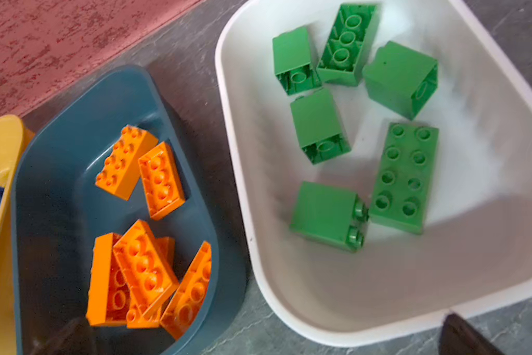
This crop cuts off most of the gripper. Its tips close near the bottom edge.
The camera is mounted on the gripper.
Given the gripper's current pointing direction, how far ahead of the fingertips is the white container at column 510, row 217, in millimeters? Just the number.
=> 103
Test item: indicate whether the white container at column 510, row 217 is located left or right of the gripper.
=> right
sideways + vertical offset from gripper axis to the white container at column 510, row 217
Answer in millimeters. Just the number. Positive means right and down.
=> (150, 44)
